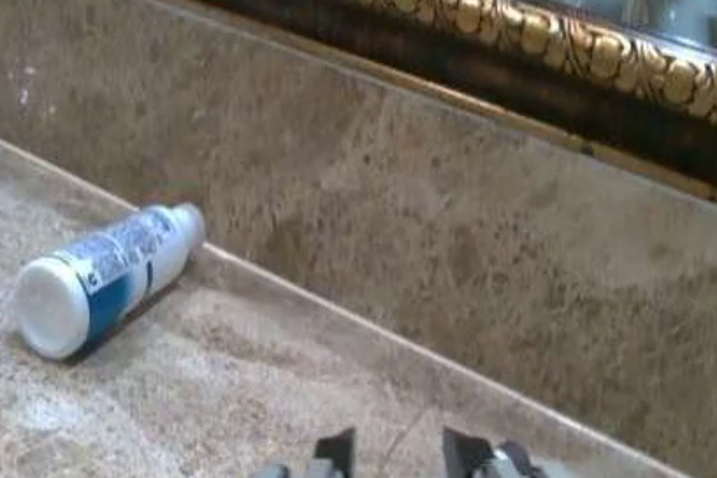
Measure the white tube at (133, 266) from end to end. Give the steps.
Real size ≈ 12.5 cm
Endpoints: (18, 324), (202, 232)
Apparent size = √((202 − 18)² + (324 − 232)²) = 206 px
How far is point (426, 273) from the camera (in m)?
0.371
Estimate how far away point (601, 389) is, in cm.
34.2
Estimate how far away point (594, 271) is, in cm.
33.6
